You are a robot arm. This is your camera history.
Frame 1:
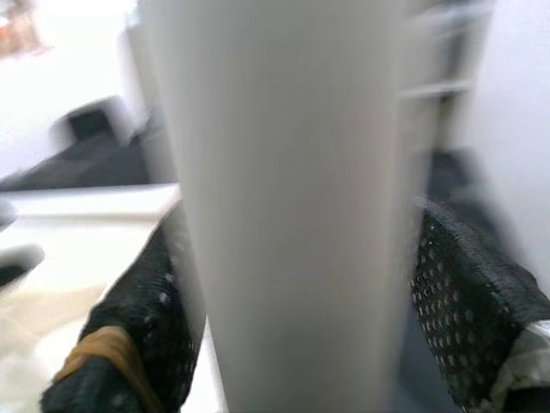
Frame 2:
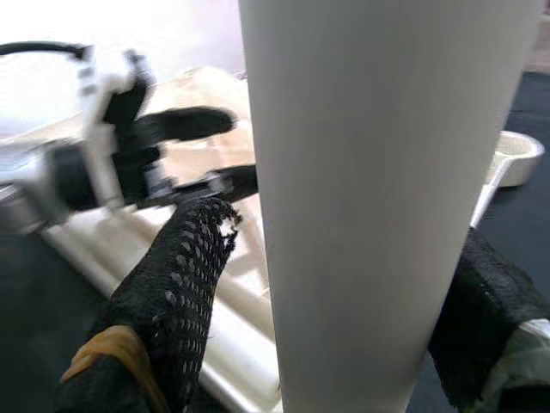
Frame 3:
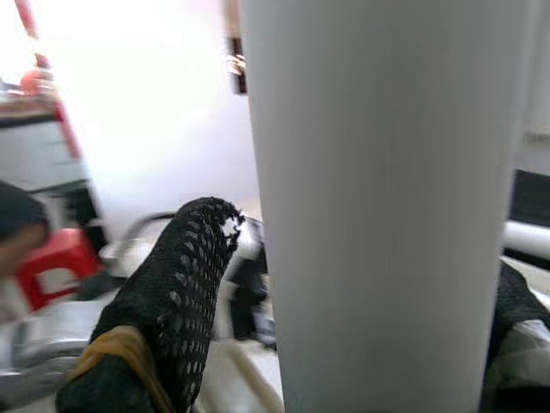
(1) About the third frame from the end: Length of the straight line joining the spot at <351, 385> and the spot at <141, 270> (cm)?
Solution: approximately 4.3 cm
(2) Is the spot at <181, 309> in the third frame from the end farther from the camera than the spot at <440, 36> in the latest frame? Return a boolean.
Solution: true
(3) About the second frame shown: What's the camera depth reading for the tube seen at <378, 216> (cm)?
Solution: approximately 5.2 cm
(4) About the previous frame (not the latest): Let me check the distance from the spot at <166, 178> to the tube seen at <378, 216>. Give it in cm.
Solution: approximately 20.3 cm
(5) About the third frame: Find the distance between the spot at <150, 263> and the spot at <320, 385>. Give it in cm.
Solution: approximately 3.9 cm
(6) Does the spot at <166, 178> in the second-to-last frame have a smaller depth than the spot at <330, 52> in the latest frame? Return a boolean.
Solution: false
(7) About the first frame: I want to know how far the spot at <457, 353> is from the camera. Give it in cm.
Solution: approximately 6.4 cm
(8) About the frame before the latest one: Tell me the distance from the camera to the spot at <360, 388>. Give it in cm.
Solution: approximately 6.8 cm
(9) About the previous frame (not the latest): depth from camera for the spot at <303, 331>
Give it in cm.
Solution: approximately 6.6 cm
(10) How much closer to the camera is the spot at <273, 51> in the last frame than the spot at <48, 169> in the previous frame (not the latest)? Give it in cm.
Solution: 16.2 cm
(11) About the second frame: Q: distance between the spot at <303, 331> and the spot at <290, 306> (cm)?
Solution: approximately 0.6 cm
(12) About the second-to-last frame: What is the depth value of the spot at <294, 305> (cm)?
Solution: approximately 6.4 cm
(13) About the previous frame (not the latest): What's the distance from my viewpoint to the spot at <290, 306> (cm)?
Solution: approximately 6.5 cm
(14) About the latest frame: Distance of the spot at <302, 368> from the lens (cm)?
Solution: approximately 6.3 cm
